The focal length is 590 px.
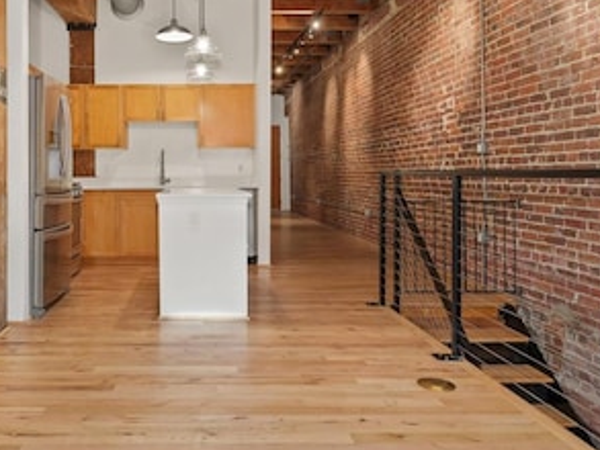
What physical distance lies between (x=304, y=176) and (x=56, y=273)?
9.92 meters

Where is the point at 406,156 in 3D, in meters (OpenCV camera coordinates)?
(1.27, -0.88, 7.60)

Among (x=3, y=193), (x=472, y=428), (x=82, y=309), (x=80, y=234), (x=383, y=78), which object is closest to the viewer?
(x=472, y=428)

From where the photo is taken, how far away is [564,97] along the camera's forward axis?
4536 mm

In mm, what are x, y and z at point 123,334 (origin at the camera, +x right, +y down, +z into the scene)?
(-1227, 750, 3965)

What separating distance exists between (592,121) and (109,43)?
5629 millimetres

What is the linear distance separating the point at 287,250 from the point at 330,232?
2721 millimetres

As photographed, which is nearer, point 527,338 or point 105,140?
point 527,338

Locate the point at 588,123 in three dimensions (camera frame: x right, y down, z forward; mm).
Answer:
(1895, -706, 4289)

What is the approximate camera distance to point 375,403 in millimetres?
3010

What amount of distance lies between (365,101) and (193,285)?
226 inches

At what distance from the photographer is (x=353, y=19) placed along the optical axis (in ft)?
32.2

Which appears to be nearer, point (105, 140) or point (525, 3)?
point (525, 3)

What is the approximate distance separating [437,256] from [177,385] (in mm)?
3951

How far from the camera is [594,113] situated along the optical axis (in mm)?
4228

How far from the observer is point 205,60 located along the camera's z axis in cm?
622

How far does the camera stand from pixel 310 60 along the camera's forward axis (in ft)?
42.4

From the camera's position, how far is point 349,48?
1029 centimetres

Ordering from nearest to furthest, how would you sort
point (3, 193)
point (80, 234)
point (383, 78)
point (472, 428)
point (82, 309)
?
1. point (472, 428)
2. point (3, 193)
3. point (82, 309)
4. point (80, 234)
5. point (383, 78)

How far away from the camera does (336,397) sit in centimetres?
306

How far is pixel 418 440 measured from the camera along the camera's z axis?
2650mm

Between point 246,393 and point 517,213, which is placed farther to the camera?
point 517,213

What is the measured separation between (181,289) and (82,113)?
12.6 feet
